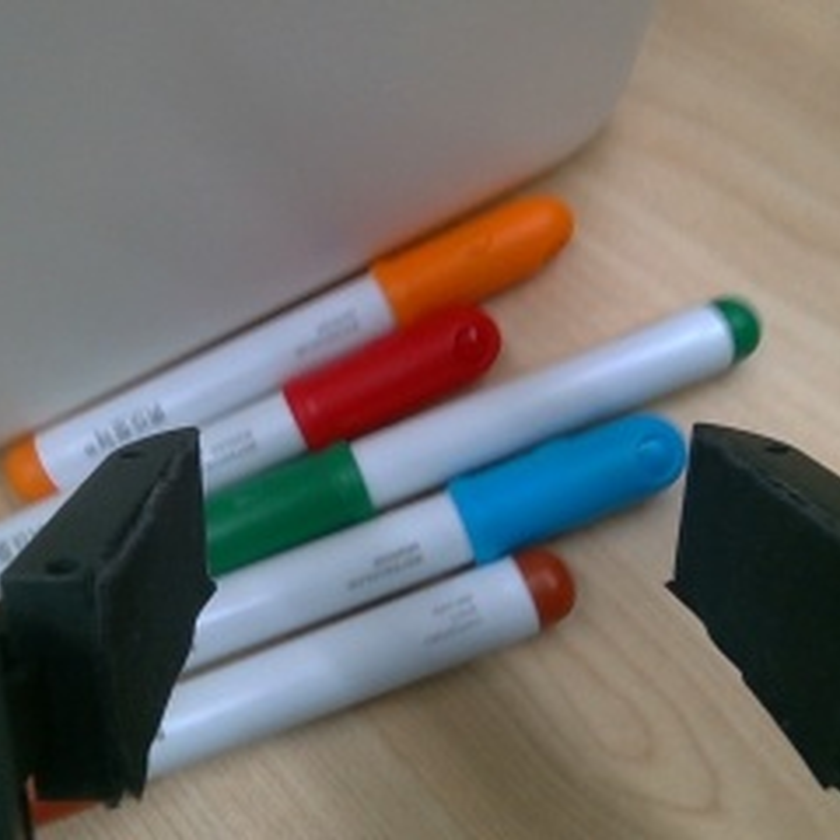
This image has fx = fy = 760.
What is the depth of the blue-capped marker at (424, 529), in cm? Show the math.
Actual size: about 1.4 cm
Opposite edges: (413, 500), (442, 571)
Size in the image = sqrt((442 - 413)^2 + (571 - 500)^2) = 77 px
Depth = focal length * actual size / size in the image = 760 * 1.4 / 77 = 13.8 cm
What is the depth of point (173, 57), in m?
0.099
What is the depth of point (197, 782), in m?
0.145
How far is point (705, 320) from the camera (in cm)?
15.5
